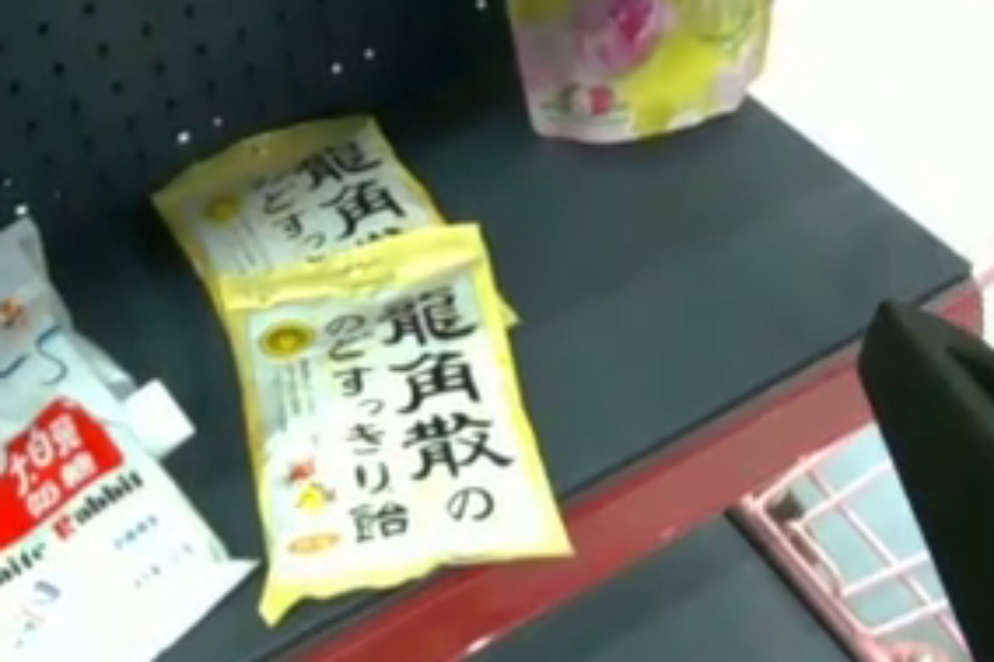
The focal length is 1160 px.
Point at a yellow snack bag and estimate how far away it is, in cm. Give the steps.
Pixel: (393, 443)
Endpoints: (252, 447), (514, 387)
Size in pixels = √((514 - 252)² + (447 - 387)²) = 269 px
Physical size ≈ 12.0 cm
Depth = focal length × physical size / size in pixels = 1160 × 12.0 / 269 = 51.7 cm
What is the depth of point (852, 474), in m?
1.024
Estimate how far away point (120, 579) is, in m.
0.486
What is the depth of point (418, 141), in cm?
65.3
